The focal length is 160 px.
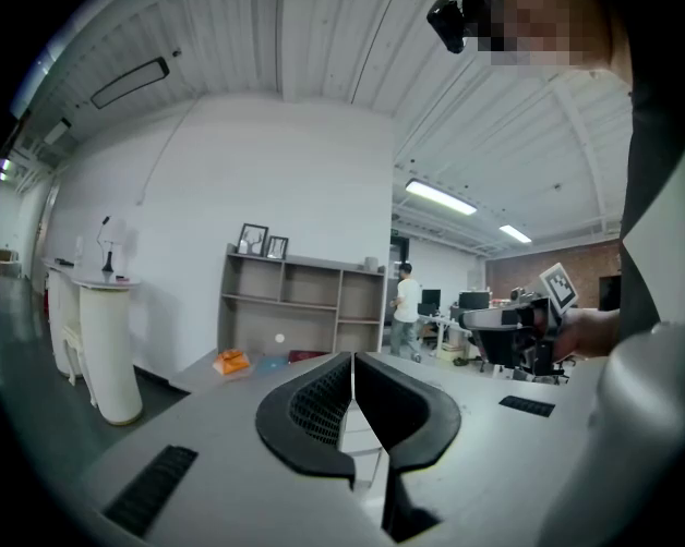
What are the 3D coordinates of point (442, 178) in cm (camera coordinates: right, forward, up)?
(145.4, 198.9, 141.0)

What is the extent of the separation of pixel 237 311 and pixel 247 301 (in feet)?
0.280

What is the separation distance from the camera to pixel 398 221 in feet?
11.499

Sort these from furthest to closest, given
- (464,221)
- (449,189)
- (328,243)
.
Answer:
(464,221) → (449,189) → (328,243)

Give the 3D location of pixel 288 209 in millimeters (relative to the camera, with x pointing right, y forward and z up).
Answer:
(-340, 973, 400)

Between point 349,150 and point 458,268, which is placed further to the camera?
point 458,268

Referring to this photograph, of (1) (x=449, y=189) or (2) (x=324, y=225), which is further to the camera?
(1) (x=449, y=189)

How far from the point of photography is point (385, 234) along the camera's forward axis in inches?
42.92

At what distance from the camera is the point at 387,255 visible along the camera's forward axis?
108.0 cm

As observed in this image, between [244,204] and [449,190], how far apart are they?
9.210ft

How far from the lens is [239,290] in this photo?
87.8 cm

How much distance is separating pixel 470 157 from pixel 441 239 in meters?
2.589

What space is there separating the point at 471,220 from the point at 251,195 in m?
3.889

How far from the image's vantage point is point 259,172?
950 mm

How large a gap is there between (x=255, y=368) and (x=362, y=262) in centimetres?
84.3

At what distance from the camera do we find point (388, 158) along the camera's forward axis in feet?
3.820

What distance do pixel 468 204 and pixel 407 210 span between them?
47.39 inches

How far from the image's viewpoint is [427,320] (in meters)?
3.173

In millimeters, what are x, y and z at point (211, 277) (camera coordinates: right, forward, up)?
(-786, 845, -23)

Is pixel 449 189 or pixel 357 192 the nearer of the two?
pixel 357 192

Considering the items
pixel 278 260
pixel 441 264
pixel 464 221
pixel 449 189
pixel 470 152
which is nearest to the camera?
pixel 278 260

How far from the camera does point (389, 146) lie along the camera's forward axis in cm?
118.2

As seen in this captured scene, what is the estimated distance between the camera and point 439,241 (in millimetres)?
3810
